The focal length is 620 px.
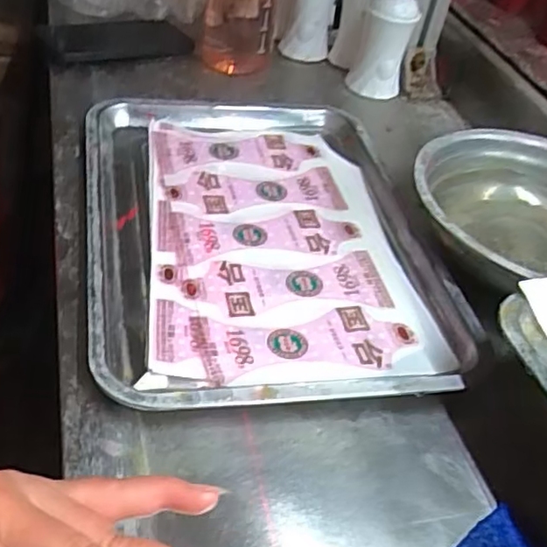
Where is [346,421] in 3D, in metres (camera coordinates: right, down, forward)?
(0.044, 0.090, 0.377)

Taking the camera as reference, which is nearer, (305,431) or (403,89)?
(305,431)

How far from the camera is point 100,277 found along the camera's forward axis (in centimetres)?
40.6

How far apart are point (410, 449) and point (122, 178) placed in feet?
1.051

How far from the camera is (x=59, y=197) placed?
48.4cm

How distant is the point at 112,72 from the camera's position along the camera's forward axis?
0.665 m

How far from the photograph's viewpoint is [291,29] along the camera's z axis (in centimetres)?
74.3

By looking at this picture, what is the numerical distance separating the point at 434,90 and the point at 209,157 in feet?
1.020

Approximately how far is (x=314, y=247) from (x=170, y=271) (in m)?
0.117

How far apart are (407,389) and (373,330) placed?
2.49 inches

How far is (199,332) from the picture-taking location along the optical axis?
0.401 meters

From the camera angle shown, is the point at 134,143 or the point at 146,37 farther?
the point at 146,37

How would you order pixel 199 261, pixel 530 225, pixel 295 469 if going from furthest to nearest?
pixel 530 225
pixel 199 261
pixel 295 469

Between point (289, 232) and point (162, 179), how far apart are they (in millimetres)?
119

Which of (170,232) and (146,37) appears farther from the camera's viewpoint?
(146,37)

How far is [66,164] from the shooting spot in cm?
51.7

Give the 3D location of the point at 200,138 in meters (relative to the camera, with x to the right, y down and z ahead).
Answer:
(-0.068, -0.124, 0.582)

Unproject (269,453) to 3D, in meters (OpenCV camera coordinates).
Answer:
(-0.002, 0.104, 0.352)

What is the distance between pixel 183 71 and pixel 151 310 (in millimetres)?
369

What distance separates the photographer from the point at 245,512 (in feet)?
1.048

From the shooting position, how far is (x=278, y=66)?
754 mm

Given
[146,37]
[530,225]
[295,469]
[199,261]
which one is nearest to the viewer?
[295,469]

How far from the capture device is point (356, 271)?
18.71 inches
